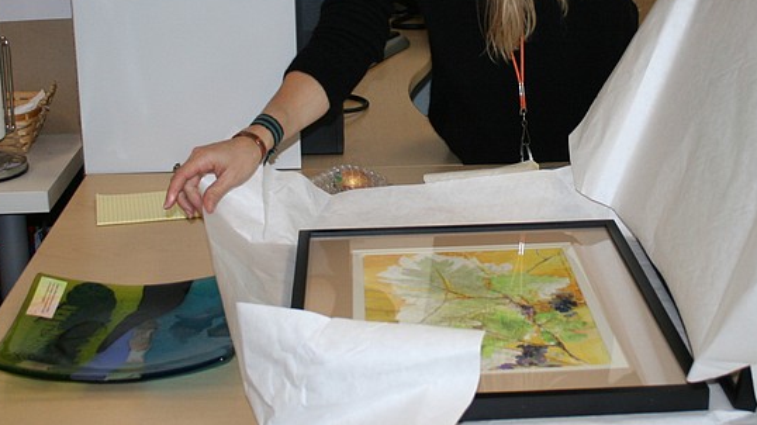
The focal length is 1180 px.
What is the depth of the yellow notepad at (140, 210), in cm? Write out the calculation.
Opposite edges: (95, 217), (184, 212)
Actual size ≈ 11.7 cm
Size in the image = √((184 - 95)² + (217 - 212)²) = 89 px
Depth = focal length · actual size / size in the image = 1180 · 11.7 / 89 = 155.1 cm
